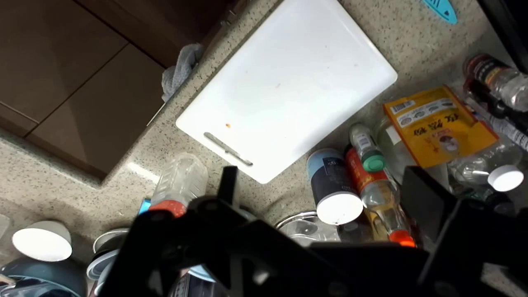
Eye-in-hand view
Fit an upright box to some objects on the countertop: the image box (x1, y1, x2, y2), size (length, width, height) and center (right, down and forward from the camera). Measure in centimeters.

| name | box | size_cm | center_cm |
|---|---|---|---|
| clear plastic bottle | [349, 123, 385, 172] | [4.0, 3.5, 11.6] | [19.9, -0.7, 59.0] |

